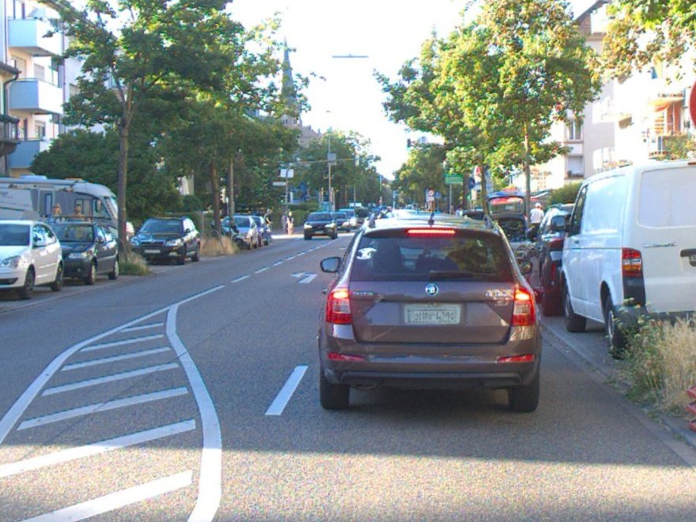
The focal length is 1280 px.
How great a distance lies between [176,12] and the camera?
34.9 metres

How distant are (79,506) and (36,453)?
1.72 meters

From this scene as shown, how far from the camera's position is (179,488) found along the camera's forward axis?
7.37 meters

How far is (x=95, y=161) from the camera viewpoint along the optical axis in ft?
186

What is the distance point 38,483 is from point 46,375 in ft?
17.8

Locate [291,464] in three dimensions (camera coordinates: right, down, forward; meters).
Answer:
(-0.37, 1.29, 8.63)

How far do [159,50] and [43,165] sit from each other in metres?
24.8

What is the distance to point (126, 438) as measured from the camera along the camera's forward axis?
29.4ft

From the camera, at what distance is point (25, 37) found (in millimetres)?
61387

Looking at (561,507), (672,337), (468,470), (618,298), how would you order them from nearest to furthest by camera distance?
(561,507), (468,470), (672,337), (618,298)

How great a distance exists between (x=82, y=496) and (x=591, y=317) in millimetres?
8860

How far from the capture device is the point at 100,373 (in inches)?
500

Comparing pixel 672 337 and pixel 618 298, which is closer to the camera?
pixel 672 337

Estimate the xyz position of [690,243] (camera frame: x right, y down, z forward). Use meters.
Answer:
(3.40, -0.16, 12.62)

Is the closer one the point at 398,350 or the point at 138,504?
the point at 138,504

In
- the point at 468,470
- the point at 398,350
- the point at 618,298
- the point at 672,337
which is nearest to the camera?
the point at 468,470

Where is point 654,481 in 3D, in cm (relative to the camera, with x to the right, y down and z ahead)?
(181, 124, 753)

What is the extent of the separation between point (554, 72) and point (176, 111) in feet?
42.2

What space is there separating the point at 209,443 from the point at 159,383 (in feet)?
10.7

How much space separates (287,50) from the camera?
50509mm

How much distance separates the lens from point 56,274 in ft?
90.5

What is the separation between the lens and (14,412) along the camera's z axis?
10375 millimetres
